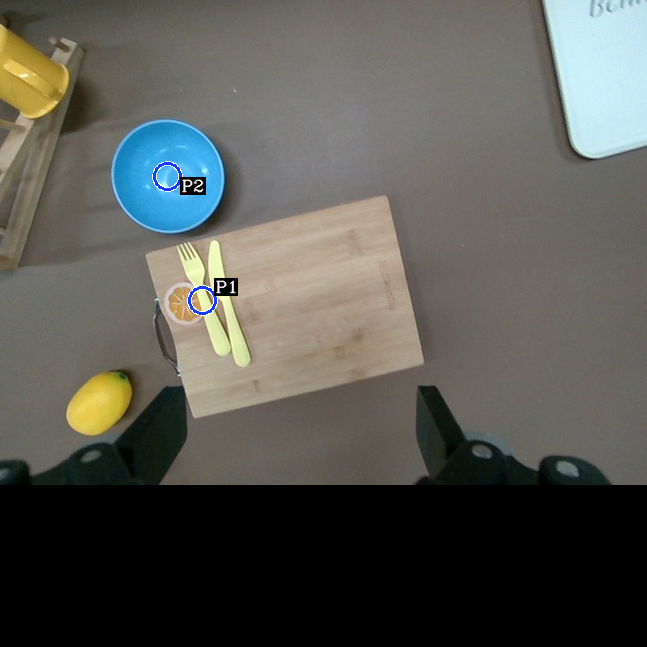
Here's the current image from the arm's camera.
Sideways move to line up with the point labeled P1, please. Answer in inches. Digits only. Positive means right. -6.0
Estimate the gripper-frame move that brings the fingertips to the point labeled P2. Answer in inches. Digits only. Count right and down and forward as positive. [-7.7, -4.8, 13.8]
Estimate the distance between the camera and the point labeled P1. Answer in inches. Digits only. 20.2
